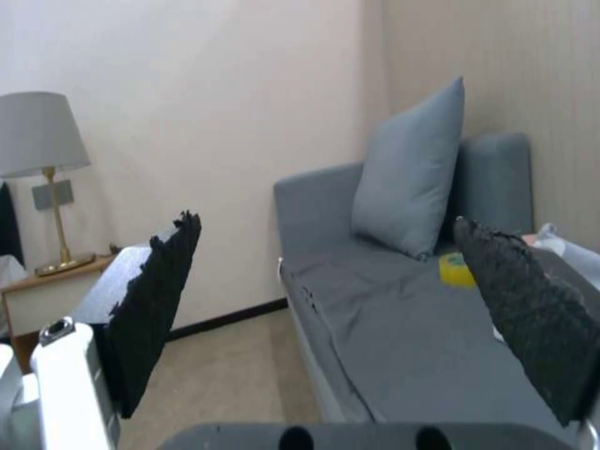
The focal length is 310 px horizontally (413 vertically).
Camera-to-surface at 107,242 range, in m? -> 1.65 metres
Tell me if the surface at 438,413 is beyond 0.27 metres from the camera. -> Yes
For this image, determine the depth of the surface at 261,133. Answer in m. -> 1.75 metres
how far is the surface at 448,200 from the surface at 107,242 in real life
Answer in m. -> 1.70 metres
